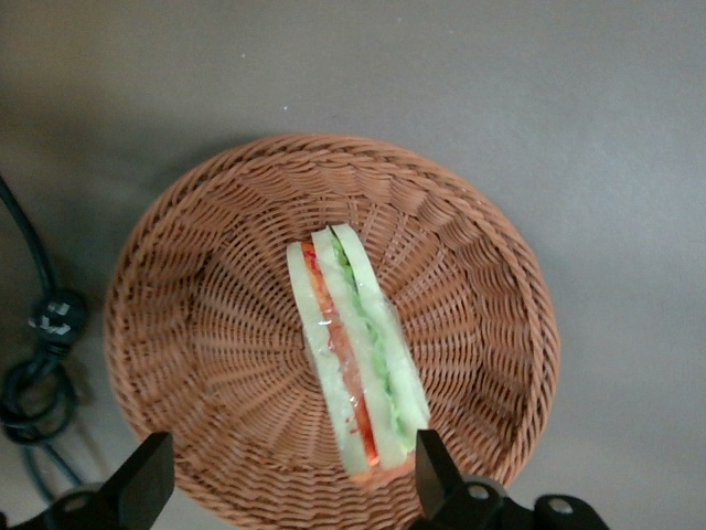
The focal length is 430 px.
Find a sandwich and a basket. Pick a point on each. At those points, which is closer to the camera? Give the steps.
Sandwich: pixel (368, 375), depth ≈ 24.7 cm
Basket: pixel (210, 364), depth ≈ 31.9 cm
Comparison: 24.7 < 31.9
Closer: sandwich
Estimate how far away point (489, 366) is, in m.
0.30
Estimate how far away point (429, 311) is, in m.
0.30
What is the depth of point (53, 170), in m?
0.32
